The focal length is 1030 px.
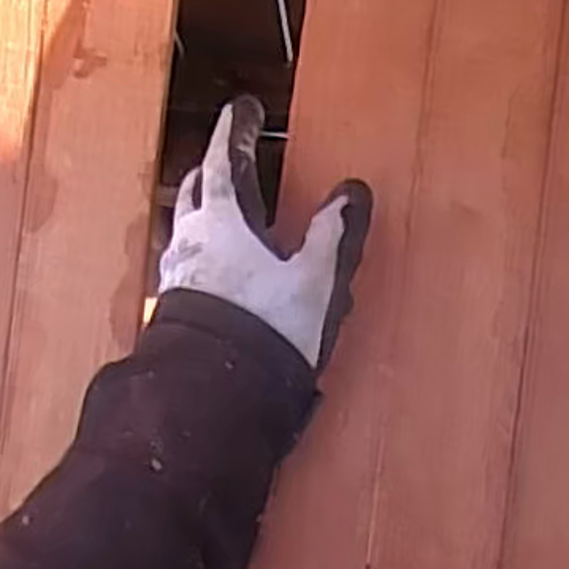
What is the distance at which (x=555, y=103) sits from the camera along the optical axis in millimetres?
491

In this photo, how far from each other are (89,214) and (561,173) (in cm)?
22.3

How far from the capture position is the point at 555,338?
1.483 feet

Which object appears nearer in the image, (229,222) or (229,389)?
(229,389)

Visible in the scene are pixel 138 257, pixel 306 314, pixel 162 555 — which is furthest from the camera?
pixel 138 257

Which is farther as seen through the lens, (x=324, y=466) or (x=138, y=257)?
(x=138, y=257)

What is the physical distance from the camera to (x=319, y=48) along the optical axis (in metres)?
0.510

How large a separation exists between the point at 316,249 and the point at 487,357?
0.092 meters

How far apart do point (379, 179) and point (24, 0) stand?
0.679 feet

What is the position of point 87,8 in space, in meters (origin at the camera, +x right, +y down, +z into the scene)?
(-0.099, -0.139, 0.530)

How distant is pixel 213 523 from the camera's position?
39.2cm

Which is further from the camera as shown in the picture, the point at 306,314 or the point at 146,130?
the point at 146,130

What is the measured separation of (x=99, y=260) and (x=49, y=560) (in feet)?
0.553

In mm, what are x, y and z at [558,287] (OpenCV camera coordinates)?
(124, 1, 460)

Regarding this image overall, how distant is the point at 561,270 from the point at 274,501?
16.6 cm

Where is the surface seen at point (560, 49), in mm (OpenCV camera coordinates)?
(135, -115, 500)

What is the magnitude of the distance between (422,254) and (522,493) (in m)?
0.117

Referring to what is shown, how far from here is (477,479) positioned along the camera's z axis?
1.423 feet

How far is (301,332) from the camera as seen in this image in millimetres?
412

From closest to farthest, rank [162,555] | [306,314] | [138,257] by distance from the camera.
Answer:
[162,555] < [306,314] < [138,257]

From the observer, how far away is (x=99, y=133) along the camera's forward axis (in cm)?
50.4

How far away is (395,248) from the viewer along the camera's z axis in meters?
0.473

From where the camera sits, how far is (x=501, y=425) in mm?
441
